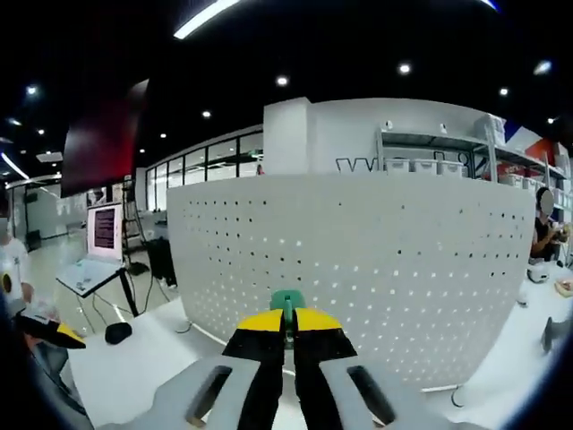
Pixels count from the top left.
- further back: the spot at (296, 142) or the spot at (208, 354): the spot at (296, 142)
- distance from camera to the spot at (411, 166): 170.3cm
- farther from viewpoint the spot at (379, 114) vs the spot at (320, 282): the spot at (379, 114)
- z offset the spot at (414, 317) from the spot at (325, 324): 10.0cm
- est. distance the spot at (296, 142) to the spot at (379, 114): 128.8cm
